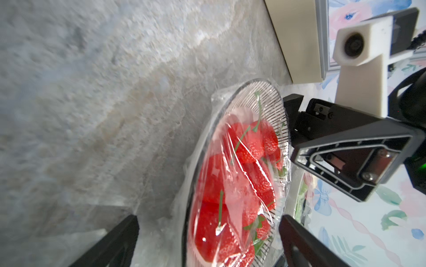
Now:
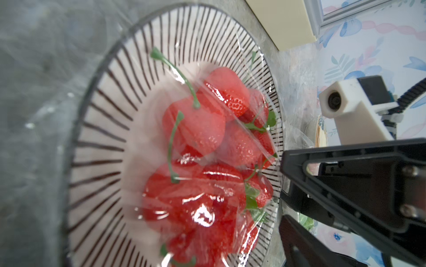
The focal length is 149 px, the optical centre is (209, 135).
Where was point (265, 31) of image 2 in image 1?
[286, 67]
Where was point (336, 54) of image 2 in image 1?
[330, 95]
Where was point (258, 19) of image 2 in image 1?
[284, 58]
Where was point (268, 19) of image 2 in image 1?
[291, 59]
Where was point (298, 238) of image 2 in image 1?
on the gripper
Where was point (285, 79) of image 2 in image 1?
hidden
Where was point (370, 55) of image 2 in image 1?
hidden
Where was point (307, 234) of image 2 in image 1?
on the gripper
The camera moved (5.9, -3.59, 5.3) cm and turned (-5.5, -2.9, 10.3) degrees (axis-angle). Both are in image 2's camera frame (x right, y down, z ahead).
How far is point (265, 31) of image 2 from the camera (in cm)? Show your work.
Match in image 1: (286, 67)
Lens distortion: small, but non-square pixels can throw off triangulation
Depth by eye ≈ 22.8 cm
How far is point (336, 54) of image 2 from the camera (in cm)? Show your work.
Match in image 1: (330, 95)
Lens distortion: small, but non-square pixels can throw off triangulation
Depth by eye ≈ 60.9 cm
